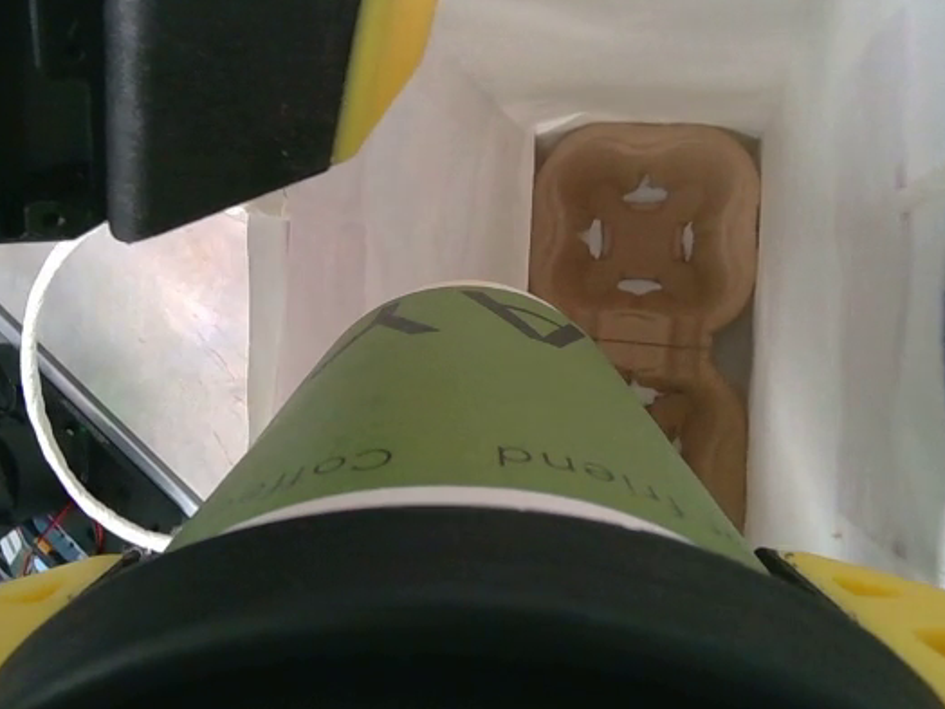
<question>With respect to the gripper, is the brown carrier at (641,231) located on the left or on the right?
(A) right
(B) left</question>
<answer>A</answer>
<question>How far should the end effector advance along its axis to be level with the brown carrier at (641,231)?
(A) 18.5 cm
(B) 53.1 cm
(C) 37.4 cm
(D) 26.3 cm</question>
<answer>D</answer>
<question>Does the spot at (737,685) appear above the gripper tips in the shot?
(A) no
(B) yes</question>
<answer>A</answer>
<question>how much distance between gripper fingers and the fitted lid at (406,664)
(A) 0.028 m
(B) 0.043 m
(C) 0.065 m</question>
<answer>B</answer>
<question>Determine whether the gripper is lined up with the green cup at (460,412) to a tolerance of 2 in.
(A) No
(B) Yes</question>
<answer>B</answer>
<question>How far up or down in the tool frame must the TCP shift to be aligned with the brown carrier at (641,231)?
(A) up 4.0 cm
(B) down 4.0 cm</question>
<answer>B</answer>
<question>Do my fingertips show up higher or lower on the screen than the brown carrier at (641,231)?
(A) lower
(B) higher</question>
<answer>A</answer>
